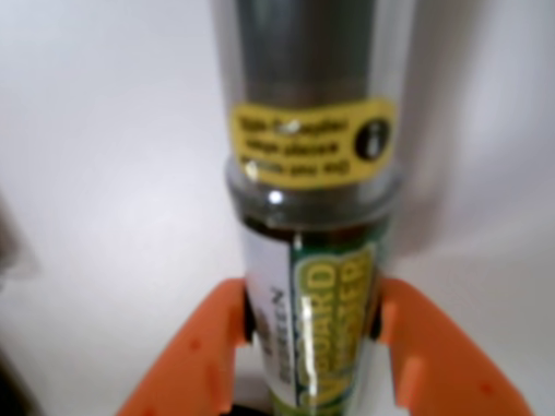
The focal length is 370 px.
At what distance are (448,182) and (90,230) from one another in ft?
0.211

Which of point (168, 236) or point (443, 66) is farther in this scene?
point (168, 236)

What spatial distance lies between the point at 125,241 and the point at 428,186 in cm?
5.6

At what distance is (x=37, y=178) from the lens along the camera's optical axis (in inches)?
2.48

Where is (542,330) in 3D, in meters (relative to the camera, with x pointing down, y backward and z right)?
(0.029, -0.087, 0.063)

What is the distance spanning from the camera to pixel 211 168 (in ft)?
0.201

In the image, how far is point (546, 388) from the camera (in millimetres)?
104

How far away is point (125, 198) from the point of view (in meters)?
0.065

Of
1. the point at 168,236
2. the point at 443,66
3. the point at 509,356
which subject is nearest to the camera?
the point at 443,66

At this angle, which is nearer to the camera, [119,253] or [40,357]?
[119,253]

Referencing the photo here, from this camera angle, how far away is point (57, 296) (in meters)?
0.082

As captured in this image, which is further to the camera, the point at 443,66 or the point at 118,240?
the point at 118,240

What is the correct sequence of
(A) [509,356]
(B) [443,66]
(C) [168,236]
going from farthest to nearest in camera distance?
(A) [509,356] > (C) [168,236] > (B) [443,66]

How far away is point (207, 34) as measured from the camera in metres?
0.049

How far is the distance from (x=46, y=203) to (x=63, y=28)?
3.1cm

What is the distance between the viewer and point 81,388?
107 mm

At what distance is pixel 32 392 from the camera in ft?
0.355

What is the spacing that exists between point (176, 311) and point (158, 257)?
0.017 meters

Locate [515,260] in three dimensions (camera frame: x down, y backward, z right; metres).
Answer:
(0.010, -0.073, 0.047)

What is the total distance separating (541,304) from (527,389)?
0.040 metres

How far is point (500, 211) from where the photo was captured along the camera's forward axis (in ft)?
0.215

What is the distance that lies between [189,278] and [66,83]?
0.139ft

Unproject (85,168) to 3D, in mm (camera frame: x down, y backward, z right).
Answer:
(-6, -62, -31)
